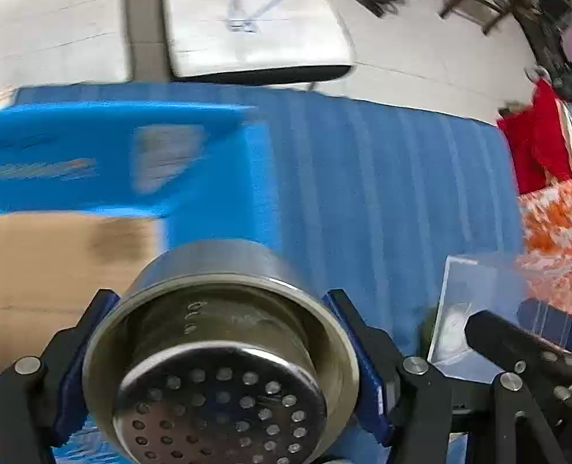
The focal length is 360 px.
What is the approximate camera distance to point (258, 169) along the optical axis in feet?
0.673

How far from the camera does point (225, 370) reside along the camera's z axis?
0.069 meters

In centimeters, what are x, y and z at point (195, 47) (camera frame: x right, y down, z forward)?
(-17.3, -37.7, 63.6)

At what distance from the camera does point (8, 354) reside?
224mm

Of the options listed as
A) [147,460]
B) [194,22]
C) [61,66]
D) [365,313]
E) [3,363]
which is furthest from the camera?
[194,22]

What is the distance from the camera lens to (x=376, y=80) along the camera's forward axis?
1311mm

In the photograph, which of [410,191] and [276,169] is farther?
[410,191]

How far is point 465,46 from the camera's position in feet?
5.143

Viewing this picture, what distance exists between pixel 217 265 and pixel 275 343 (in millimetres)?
26

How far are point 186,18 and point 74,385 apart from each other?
771 millimetres

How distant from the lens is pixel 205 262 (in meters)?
0.090

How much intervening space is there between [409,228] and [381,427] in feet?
1.015

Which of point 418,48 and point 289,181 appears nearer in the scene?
point 289,181

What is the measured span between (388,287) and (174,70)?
56.5 centimetres

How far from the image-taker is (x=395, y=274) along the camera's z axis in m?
0.347

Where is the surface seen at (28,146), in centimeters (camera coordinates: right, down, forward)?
(-16.8, -5.4, 18.4)

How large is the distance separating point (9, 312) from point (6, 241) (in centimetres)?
6.3

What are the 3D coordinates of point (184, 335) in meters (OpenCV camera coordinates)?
(-0.021, 0.022, 0.071)

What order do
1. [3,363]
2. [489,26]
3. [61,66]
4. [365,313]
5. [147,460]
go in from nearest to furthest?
1. [147,460]
2. [3,363]
3. [365,313]
4. [61,66]
5. [489,26]

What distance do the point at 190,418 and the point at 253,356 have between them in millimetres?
22

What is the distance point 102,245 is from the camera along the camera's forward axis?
26.4 centimetres

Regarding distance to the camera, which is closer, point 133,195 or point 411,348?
point 133,195

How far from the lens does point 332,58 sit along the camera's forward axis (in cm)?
73.1
